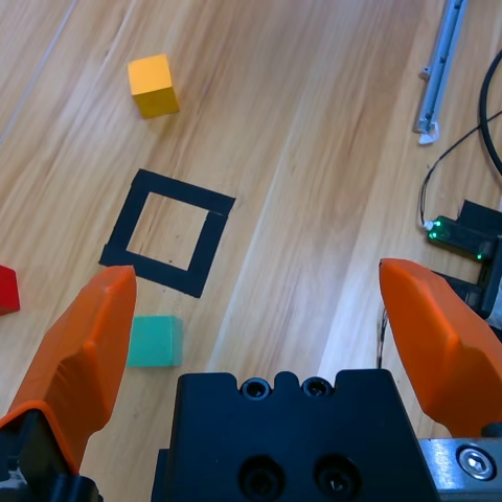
From this photo, how wide is the black tape square at [188, 281]?
10.1 cm
What's the z-distance of the black tape square at [188, 281] from the camera?
37.9 cm
the depth at the teal-green cube at [156, 337]?
32.8 cm
